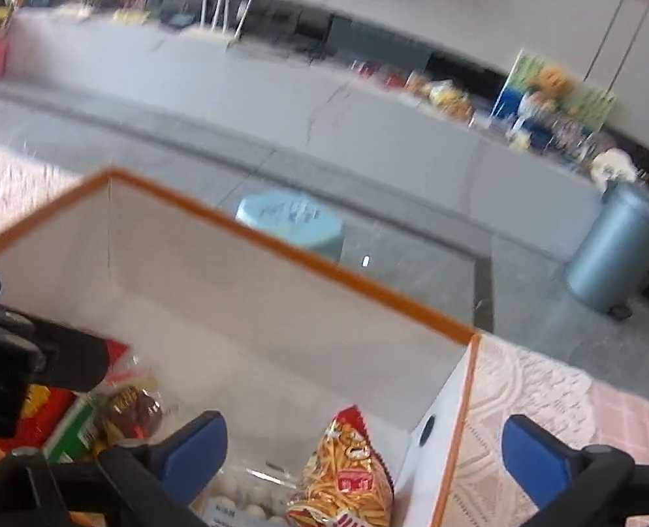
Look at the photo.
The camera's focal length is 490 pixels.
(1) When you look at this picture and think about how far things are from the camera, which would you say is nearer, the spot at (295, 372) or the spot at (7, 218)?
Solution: the spot at (295, 372)
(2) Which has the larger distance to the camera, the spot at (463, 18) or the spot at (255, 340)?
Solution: the spot at (463, 18)
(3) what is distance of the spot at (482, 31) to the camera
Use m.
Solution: about 1.490 metres
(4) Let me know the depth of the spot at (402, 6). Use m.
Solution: about 1.520 metres
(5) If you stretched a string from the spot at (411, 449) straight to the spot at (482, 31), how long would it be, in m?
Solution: about 1.569 metres
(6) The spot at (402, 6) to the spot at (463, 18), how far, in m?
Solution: about 0.215 metres
